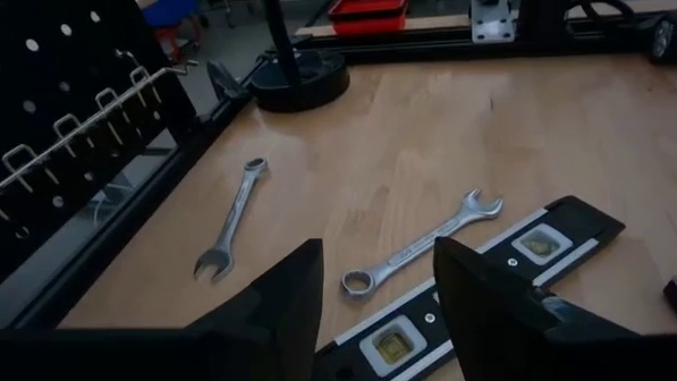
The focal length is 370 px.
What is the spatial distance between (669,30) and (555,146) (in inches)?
8.29

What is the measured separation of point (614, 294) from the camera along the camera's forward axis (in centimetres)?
21.5

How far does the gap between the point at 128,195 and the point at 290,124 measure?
0.187m

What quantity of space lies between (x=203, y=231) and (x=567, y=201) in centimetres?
28.9

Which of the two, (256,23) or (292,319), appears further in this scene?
(256,23)

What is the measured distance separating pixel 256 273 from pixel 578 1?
0.457m

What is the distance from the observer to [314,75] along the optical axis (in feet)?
1.500

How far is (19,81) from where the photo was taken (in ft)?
0.867

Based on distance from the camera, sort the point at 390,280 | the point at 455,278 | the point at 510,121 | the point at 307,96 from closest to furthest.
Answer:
the point at 455,278
the point at 390,280
the point at 510,121
the point at 307,96

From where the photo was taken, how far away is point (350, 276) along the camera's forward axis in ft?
0.836

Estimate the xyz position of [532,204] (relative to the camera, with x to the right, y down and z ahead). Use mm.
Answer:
(149, 11, 280)

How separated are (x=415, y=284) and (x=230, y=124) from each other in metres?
0.322

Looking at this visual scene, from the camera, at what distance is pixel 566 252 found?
227 mm

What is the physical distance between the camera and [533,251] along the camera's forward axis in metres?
0.231

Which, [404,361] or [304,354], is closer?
[304,354]

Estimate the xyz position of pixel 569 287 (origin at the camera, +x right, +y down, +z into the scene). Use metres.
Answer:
(0.143, 0.060, 0.223)

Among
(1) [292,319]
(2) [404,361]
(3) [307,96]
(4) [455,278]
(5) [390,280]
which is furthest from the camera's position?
(3) [307,96]

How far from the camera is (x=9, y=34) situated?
25.9cm

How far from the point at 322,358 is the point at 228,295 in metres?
0.095

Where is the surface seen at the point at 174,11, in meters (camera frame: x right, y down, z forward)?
(-1.321, -1.436, 2.953)

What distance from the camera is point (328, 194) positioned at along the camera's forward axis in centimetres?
33.0

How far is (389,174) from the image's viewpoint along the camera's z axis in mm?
336

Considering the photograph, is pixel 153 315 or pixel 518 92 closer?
pixel 153 315
